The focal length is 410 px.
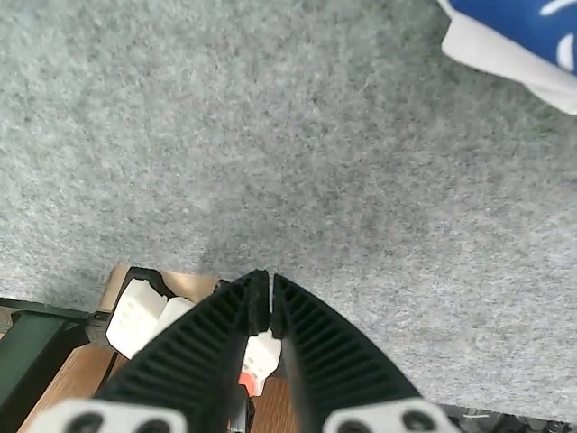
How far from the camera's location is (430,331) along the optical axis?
223mm

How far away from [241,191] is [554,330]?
17.2 centimetres

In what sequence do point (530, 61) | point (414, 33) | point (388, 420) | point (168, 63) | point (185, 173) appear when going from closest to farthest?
point (388, 420) < point (530, 61) < point (414, 33) < point (168, 63) < point (185, 173)

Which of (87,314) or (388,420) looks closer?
(388,420)

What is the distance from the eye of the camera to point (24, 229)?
9.16 inches

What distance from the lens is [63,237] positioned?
0.231 meters

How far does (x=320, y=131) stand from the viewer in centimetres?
16.2

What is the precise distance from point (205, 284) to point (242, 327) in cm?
13.1

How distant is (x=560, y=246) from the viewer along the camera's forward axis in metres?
0.175

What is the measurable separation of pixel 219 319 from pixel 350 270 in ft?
0.357

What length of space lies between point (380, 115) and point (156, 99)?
90 mm

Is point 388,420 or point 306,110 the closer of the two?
point 388,420

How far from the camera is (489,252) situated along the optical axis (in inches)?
7.21

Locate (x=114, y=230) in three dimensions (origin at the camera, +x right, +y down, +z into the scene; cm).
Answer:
(-9.8, 0.7, 21.9)

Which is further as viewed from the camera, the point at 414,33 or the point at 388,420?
the point at 414,33

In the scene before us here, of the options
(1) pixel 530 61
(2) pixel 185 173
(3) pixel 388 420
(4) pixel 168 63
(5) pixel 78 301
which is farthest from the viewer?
(5) pixel 78 301

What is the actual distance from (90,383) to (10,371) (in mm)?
64

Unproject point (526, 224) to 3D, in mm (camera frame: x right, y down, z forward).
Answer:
(96, 3, 171)

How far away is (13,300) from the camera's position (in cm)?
28.3

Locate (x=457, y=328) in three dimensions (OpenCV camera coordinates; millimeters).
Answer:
(86, 60, 218)

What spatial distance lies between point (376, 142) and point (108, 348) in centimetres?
26.1

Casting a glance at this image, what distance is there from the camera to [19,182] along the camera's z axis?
0.210 m

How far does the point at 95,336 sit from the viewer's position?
29.1 centimetres
